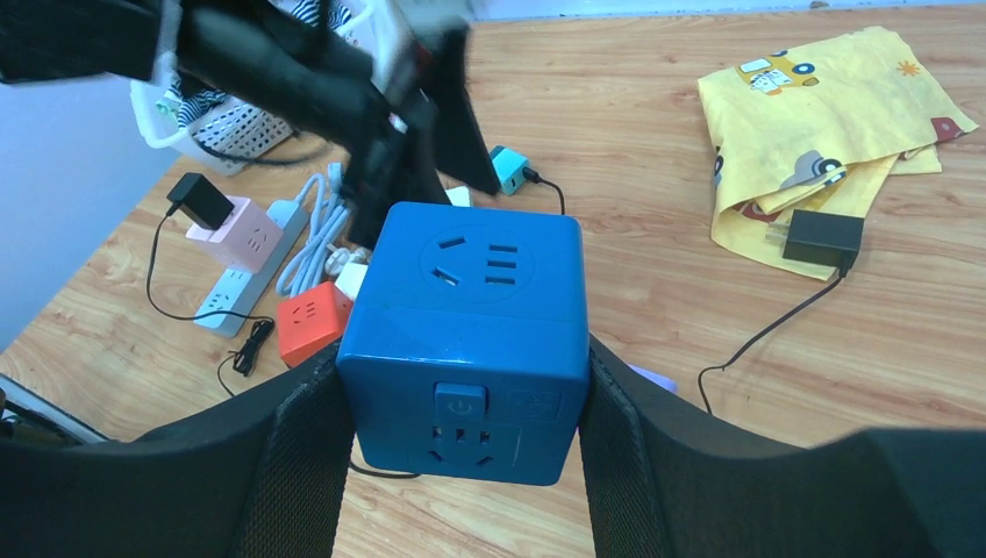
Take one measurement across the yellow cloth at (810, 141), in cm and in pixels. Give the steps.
True size: about 18.1 cm
Opposite edges: (739, 66), (870, 205)
Size in pixels = sqrt((870 - 739)^2 + (205 - 66)^2) = 191 px
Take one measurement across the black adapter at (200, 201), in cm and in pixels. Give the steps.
True size: about 3.9 cm
Opposite edges: (190, 216), (213, 184)
Size in pixels = sqrt((213 - 190)^2 + (216 - 184)^2) = 39 px
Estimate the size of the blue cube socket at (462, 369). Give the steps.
True size: about 7.4 cm
Opposite edges: (452, 475), (479, 208)
Size in pixels = sqrt((479 - 452)^2 + (475 - 208)^2) = 268 px
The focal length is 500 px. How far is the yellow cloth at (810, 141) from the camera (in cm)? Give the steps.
Distance = focal length * true size / size in pixels = 500 * 18.1 / 191 = 47.4 cm
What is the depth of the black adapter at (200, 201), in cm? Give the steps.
Distance = focal length * true size / size in pixels = 500 * 3.9 / 39 = 50.0 cm
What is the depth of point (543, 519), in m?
0.357
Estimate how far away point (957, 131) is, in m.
0.427
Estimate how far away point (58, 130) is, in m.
0.704
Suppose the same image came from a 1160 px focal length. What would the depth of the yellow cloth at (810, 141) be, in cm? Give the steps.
Distance = focal length * true size / size in pixels = 1160 * 18.1 / 191 = 109.9 cm
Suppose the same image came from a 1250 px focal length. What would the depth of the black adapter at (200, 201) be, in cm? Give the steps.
Distance = focal length * true size / size in pixels = 1250 * 3.9 / 39 = 125.0 cm
